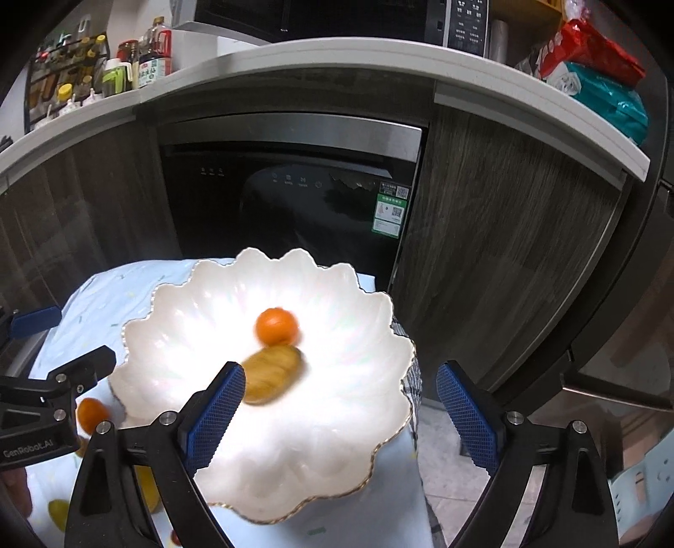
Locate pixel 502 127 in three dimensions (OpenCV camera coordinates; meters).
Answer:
(0.203, -0.205, 0.229)

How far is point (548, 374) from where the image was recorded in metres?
0.35

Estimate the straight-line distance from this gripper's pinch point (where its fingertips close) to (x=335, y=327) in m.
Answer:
0.15

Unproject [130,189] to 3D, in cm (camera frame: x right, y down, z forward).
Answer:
(-52.0, -24.9, 44.7)

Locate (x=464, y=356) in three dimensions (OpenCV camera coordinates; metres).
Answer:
(0.265, 0.141, 0.497)

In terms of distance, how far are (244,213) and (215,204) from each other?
8.3 centimetres

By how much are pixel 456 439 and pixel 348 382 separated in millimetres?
627

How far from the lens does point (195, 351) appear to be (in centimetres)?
25.6

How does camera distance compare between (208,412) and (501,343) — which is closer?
(208,412)

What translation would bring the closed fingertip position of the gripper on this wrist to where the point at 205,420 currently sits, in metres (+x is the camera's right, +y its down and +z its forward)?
(-0.046, 0.007, -0.059)

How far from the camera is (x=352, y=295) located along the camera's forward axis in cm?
28.2

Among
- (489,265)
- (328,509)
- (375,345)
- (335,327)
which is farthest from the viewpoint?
(489,265)

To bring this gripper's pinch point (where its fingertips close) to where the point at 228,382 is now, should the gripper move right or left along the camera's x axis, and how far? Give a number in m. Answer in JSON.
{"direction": "left", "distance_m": 0.045}

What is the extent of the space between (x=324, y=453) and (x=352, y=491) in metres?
0.07

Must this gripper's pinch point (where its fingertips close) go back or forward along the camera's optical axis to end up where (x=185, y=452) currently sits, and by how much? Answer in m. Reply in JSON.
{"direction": "back", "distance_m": 0.073}

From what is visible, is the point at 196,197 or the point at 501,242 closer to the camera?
the point at 501,242

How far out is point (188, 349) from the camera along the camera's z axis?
25.3 centimetres

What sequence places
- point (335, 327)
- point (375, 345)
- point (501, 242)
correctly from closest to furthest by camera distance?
point (375, 345) < point (335, 327) < point (501, 242)

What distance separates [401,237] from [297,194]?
187 millimetres

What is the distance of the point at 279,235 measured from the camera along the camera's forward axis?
0.48 meters

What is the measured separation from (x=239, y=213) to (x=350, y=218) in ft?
0.78

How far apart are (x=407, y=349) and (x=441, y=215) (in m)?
0.22

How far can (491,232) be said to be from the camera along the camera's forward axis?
32.6 centimetres

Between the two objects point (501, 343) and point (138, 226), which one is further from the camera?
point (138, 226)

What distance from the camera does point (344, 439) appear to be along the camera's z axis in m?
0.20

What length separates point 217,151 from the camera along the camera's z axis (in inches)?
15.97

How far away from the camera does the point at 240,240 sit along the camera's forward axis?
1.750ft
